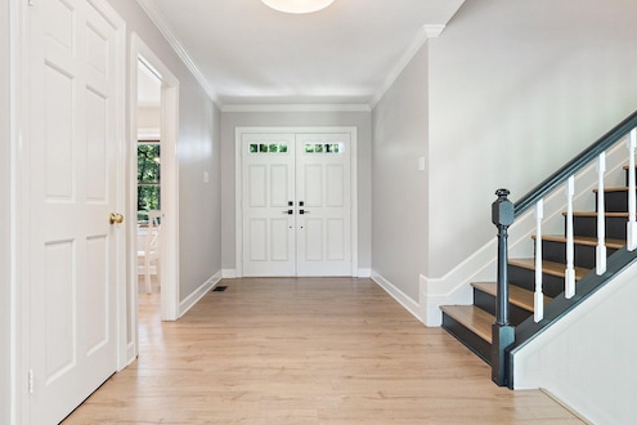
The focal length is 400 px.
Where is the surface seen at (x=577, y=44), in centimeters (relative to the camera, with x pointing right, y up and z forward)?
(209, 136, 331)

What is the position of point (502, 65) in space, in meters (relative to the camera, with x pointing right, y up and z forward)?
(1.46, 1.17, 3.23)

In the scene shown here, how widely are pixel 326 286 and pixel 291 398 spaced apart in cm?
294

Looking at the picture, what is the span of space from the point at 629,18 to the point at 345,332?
3.45 metres

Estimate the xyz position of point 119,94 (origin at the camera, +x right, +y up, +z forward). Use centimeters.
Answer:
(-116, 68, 226)

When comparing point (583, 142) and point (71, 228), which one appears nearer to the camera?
point (71, 228)

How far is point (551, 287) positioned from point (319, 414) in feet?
5.57

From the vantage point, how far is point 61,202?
1702mm

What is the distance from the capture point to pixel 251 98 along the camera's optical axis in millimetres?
5175

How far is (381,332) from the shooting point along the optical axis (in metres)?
3.09

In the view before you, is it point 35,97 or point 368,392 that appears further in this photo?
point 368,392

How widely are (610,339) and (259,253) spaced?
425 centimetres

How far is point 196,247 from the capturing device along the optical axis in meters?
4.12

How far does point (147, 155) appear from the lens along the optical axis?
232 inches

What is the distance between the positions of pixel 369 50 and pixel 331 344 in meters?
2.53

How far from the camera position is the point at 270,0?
86.5 inches

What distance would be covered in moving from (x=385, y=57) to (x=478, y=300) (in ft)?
7.56

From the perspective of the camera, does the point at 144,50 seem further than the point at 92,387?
Yes

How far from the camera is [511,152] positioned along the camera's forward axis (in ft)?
10.7

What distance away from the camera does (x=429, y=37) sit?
316cm

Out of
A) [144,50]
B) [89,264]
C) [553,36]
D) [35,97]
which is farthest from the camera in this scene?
[553,36]

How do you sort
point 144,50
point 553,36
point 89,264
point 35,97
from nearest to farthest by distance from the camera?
point 35,97
point 89,264
point 144,50
point 553,36

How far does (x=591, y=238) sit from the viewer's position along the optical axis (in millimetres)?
2785
